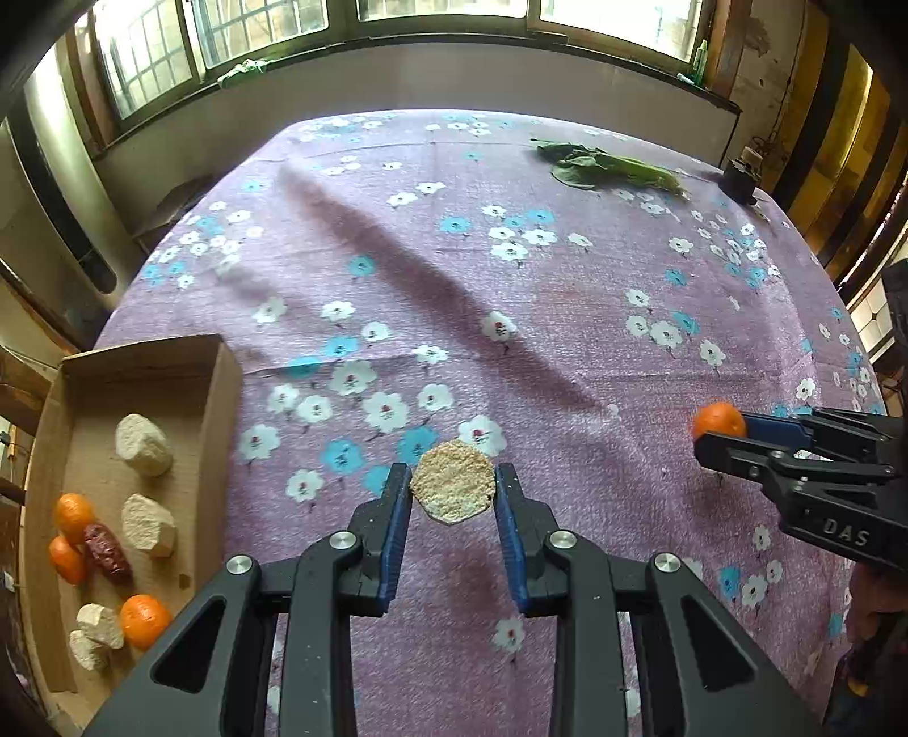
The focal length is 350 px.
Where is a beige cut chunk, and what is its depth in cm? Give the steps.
Pixel: (452, 482)
Edges: (418, 500), (490, 463)
Size in pixels = √((490 − 418)² + (500 − 463)²) = 81 px
True size ≈ 2.8 cm
Depth = focal length × true size ÷ size in pixels = 350 × 2.8 ÷ 81 = 12.1 cm
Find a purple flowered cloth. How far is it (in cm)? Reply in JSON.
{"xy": [402, 280], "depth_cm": 23.1}
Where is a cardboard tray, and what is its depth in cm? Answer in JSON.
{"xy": [184, 385], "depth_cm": 18.8}
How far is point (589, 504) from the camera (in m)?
0.161
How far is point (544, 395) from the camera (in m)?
0.191
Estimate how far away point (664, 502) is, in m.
0.157
